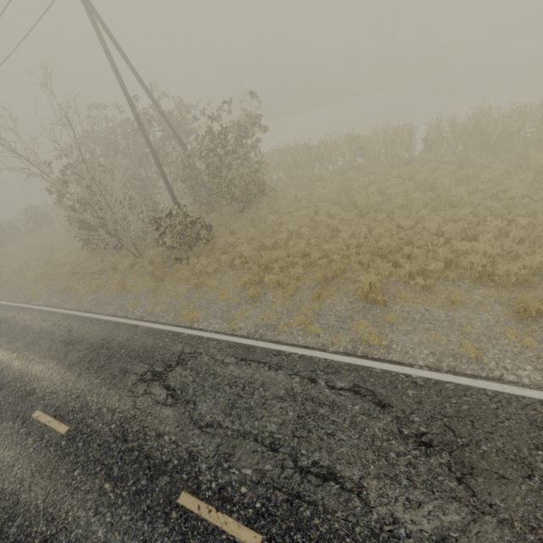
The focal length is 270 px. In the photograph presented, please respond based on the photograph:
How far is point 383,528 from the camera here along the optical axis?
402cm

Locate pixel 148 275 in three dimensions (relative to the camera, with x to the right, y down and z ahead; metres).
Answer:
(-6.05, 0.19, 13.30)

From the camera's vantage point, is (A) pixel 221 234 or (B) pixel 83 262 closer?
(A) pixel 221 234

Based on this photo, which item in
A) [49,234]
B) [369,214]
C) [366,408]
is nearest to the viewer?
[366,408]

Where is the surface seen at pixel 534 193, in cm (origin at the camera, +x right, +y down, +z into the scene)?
(924, -272, 952)

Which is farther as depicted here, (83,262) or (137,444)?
(83,262)

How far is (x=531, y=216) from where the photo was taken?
866 cm

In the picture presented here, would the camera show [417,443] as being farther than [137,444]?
No

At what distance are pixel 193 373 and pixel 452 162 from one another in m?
14.8

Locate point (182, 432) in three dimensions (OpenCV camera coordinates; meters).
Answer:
(-2.00, 3.62, 6.11)

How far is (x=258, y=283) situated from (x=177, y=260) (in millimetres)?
5234

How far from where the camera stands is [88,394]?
7.86 m

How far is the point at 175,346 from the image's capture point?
8500 millimetres

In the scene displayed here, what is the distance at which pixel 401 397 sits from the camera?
5.43m

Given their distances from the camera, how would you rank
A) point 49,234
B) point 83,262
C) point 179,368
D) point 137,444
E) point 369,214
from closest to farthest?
point 137,444 < point 179,368 < point 369,214 < point 83,262 < point 49,234

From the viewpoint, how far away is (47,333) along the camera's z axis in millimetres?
11305

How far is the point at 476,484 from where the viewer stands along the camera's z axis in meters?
4.12

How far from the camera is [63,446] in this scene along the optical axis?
6703 mm

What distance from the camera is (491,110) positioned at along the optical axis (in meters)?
14.5

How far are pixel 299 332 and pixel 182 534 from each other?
15.7 ft

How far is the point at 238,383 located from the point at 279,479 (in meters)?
2.33

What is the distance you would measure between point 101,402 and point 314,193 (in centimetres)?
1299
